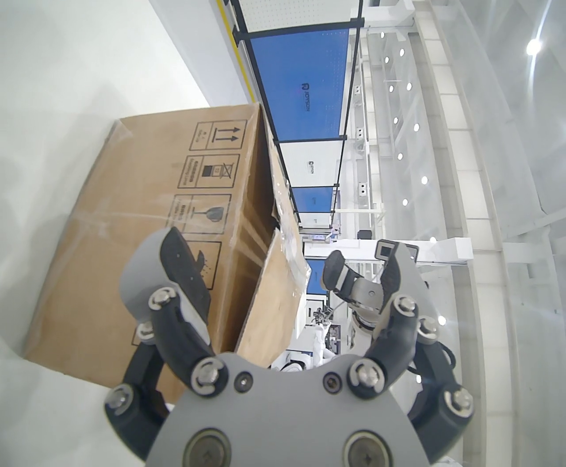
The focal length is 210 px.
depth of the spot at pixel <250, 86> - 89 in
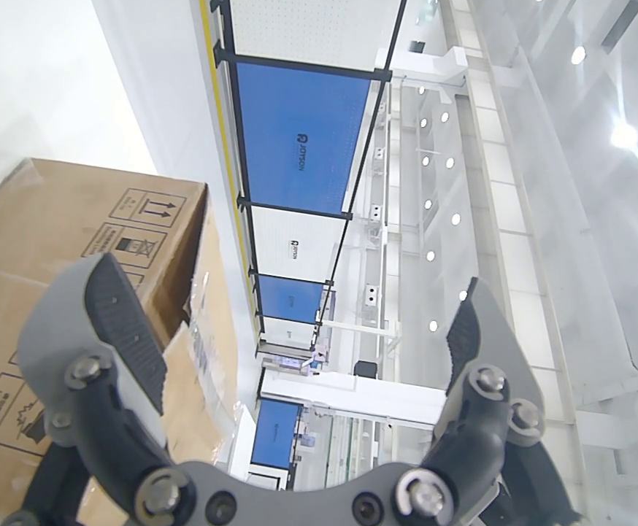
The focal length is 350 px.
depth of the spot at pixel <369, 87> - 93 in
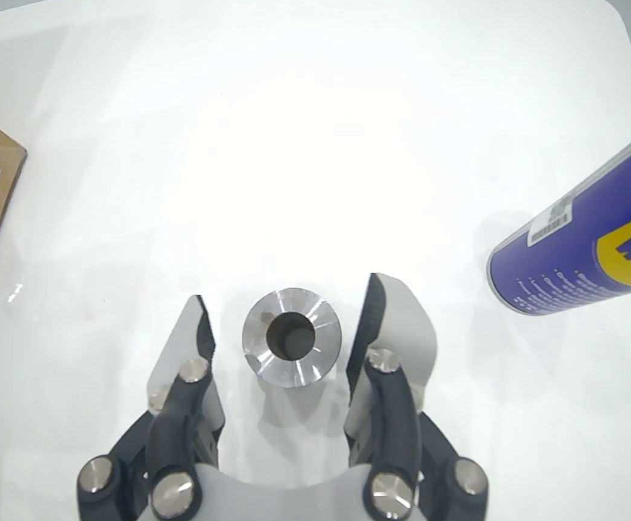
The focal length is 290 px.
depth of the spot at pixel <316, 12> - 9 in
